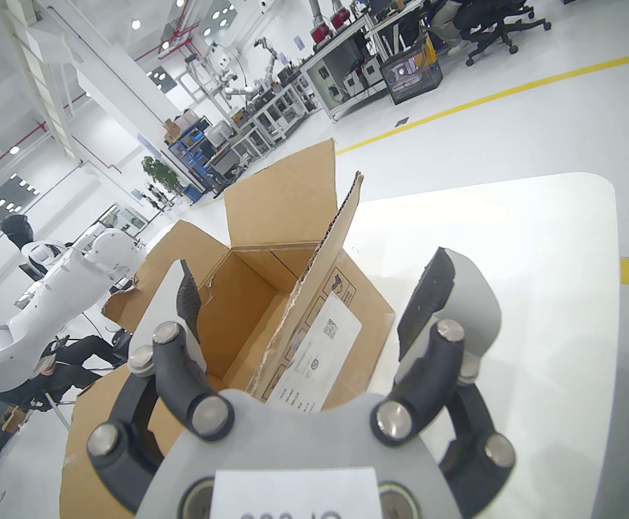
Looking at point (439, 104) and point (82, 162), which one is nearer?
point (439, 104)

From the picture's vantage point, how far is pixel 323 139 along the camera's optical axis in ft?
11.103

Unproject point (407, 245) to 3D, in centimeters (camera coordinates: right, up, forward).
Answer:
(16.2, 2.4, 43.2)

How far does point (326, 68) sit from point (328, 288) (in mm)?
3874

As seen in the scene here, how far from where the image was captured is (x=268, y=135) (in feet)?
15.450

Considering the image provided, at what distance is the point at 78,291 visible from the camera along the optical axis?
45.2 cm

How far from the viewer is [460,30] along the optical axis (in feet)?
6.700

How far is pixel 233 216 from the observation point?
18.40 inches

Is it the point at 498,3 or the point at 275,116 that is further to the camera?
the point at 275,116

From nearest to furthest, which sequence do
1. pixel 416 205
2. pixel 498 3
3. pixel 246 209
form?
1. pixel 246 209
2. pixel 416 205
3. pixel 498 3

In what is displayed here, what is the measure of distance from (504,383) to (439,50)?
3.696 m

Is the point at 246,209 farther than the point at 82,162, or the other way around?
the point at 82,162

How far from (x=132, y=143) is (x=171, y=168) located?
154.2 centimetres

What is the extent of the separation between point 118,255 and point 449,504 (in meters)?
0.625

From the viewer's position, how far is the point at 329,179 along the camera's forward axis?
0.271 metres

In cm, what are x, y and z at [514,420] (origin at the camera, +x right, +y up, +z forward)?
(18.5, -15.0, 21.7)

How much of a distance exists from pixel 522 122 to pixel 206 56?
6.791 meters

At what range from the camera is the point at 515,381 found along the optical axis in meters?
0.234

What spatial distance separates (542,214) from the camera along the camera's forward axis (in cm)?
31.6

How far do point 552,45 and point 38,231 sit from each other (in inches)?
339.48

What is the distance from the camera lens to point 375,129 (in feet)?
8.158

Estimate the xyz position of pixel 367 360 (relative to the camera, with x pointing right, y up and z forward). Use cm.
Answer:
(6.6, -13.2, 31.9)

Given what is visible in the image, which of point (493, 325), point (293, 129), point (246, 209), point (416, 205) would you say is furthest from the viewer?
point (293, 129)
